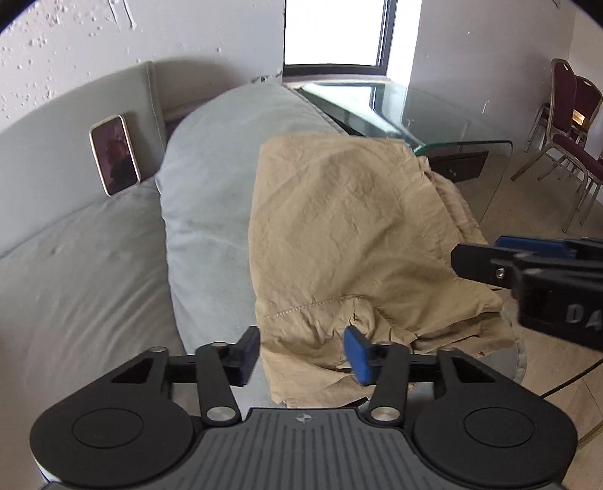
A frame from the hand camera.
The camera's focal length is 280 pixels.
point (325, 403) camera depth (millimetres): 178
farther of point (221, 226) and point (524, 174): point (524, 174)
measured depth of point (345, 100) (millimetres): 681
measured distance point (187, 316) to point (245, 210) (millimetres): 140
